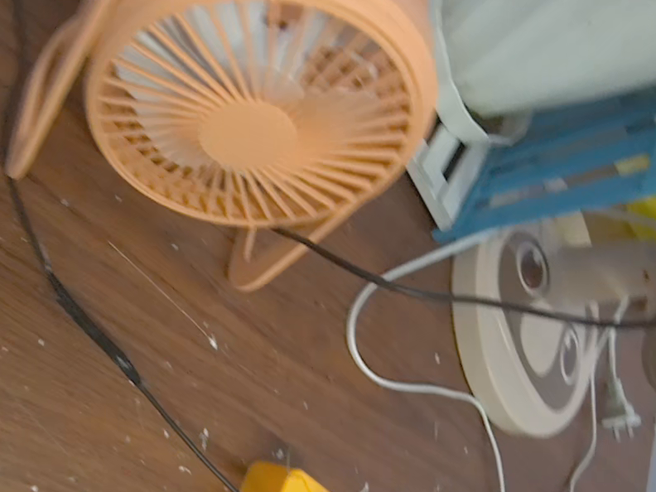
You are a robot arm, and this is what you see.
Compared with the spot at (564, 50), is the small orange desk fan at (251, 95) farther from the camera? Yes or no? no
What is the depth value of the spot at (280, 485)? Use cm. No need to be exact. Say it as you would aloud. thirty centimetres
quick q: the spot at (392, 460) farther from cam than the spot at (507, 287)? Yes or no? no
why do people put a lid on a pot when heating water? The lid keeps heat and steam in, so the water boils faster.
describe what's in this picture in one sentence A slightly blurry view of a brown wood-look surface with an orange fan, black and white cables, a blue slatted item, a pale rounded base and a bit of something yellow at the bottom edge.
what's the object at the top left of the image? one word Fan
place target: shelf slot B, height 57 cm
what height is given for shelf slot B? The height given for shelf slot B is 57 cm.
